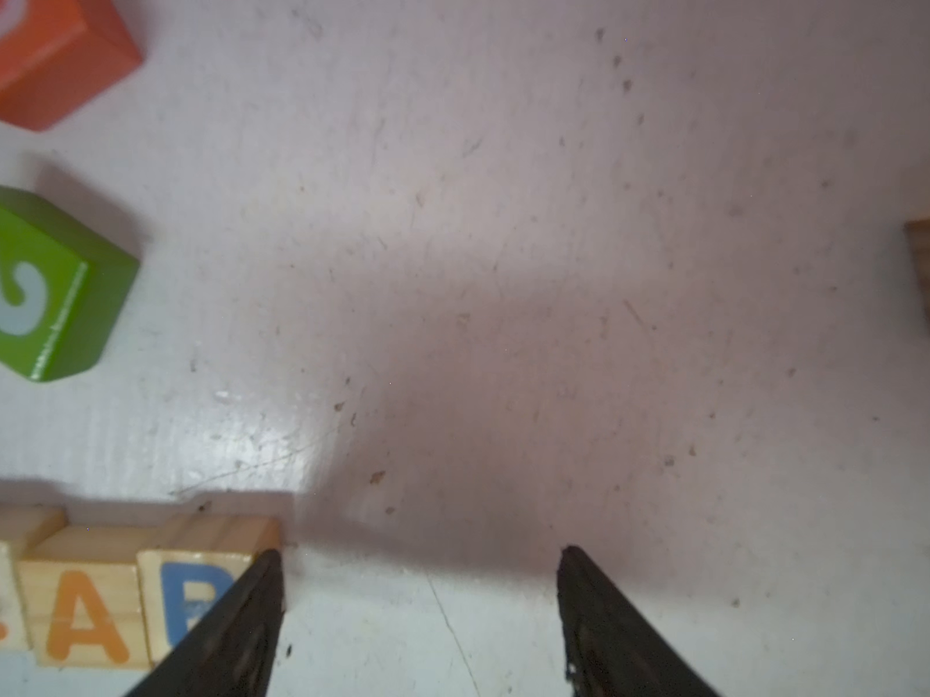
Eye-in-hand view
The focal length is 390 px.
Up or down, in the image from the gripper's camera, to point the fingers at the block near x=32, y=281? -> up
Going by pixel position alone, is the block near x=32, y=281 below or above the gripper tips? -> above
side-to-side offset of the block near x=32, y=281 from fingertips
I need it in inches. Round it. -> left 3
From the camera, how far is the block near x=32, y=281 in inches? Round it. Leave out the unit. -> 3
